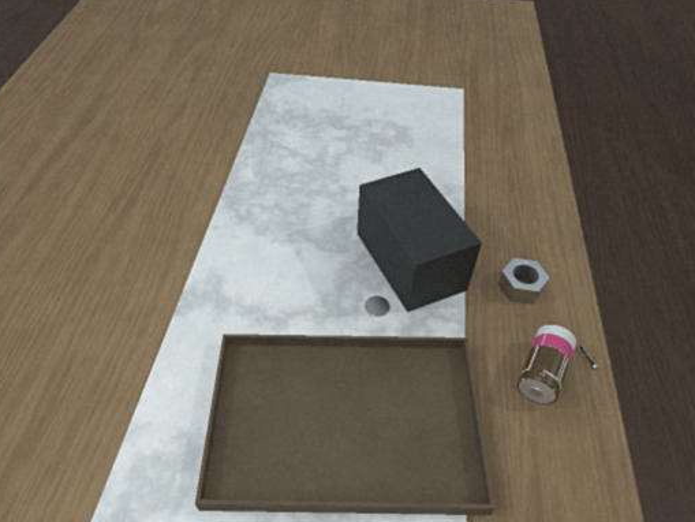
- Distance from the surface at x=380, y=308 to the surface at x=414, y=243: 7.4 cm
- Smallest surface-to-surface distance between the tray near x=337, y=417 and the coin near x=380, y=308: 3.2 cm
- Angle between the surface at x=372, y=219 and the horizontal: 90 deg
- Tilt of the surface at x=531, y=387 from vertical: 1 deg
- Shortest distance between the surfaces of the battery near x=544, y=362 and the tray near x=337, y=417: 3.6 cm
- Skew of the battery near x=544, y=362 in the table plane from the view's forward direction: 27 deg
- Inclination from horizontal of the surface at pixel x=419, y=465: 0 deg
